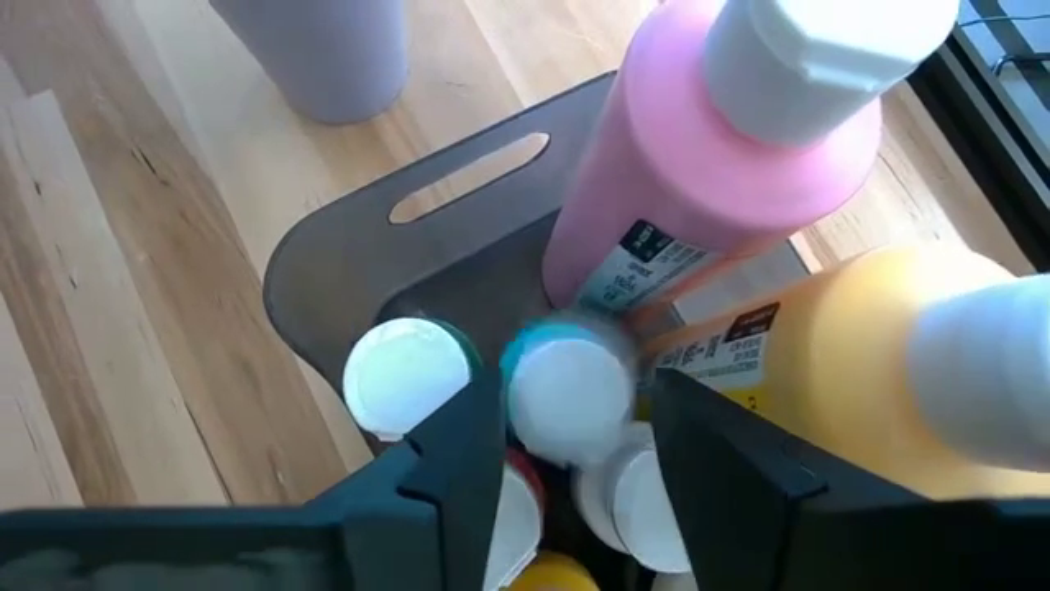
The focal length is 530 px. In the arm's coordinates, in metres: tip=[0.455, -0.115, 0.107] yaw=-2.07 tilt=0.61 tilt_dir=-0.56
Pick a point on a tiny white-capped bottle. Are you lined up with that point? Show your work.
Tiny white-capped bottle: pixel (571, 386)
Spot straight below the gripper: (583, 387)
Error right in the picture ≈ -0.002 m
Error up in the picture ≈ 0.000 m
Picture right, in the arm's axes = (cos(yaw), sin(yaw)) = (cos(-2.07), sin(-2.07)) = (-0.479, -0.878)
Picture up, in the arm's axes = (-sin(yaw), cos(yaw)) = (0.878, -0.479)
Move = error right * picture right + error up * picture up = -0.002 * (-0.479, -0.878) + 0.000 * (0.878, -0.479) = (0.001, 0.002) m
New position = tip + move = (0.455, -0.115) + (0.001, 0.002) = (0.456, -0.113) m
Length of the move = sqrt(0.001^2 + 0.002^2) = 0.002 m
Lined up (within 0.02 m)? 0.002 < 0.02, so yes
